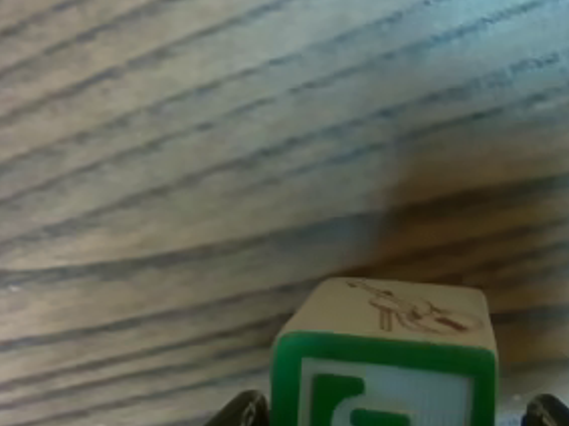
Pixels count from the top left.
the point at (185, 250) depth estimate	12.2 cm
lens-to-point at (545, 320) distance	10.8 cm
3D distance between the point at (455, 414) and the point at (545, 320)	3.8 cm
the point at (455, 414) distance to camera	7.9 cm
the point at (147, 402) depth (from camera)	12.8 cm
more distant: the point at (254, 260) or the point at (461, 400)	the point at (254, 260)
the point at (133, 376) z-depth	12.8 cm
